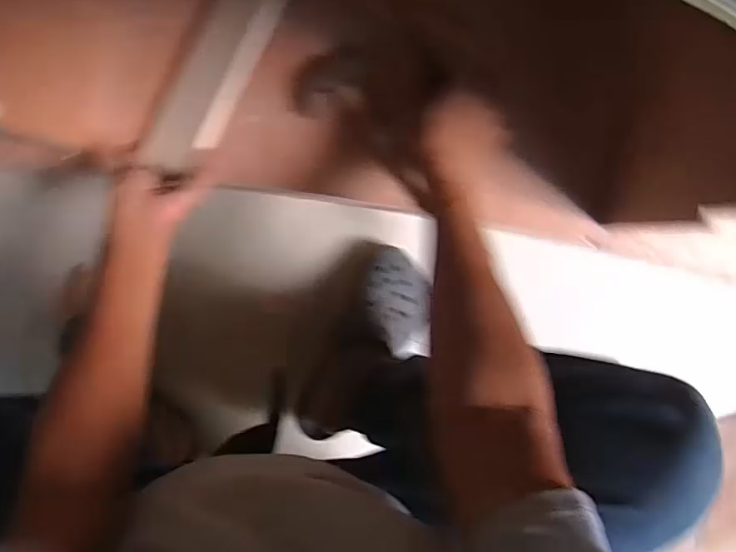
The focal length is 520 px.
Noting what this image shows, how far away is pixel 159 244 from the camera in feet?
1.475

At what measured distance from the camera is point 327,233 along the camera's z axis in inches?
27.40

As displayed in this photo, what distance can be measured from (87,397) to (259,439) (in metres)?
0.169

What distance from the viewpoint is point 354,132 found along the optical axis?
59.8 centimetres

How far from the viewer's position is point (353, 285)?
68.7cm

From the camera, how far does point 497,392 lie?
0.342 metres

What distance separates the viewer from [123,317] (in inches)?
15.70

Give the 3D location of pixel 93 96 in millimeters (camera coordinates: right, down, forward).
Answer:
(-310, -219, 514)

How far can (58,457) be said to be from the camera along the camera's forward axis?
0.305 meters

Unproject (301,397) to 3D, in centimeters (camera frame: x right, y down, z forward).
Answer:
(-8.5, 16.0, 66.5)

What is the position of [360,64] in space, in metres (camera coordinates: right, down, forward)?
(0.003, -0.253, 0.588)

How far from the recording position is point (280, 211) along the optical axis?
2.305 feet

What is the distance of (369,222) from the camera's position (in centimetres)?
70.3
